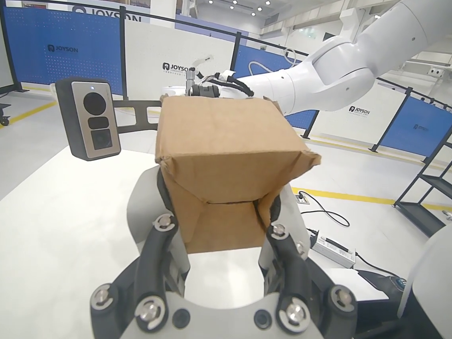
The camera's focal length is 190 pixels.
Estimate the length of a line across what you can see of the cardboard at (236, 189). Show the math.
True size ≈ 9.8 cm
Endpoints: (235, 249), (239, 99)
Size in pixels = sqrt((239 - 235)^2 + (249 - 99)^2) = 150 px
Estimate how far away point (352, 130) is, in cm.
332.9
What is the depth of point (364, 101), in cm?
303.1
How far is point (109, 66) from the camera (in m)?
2.433
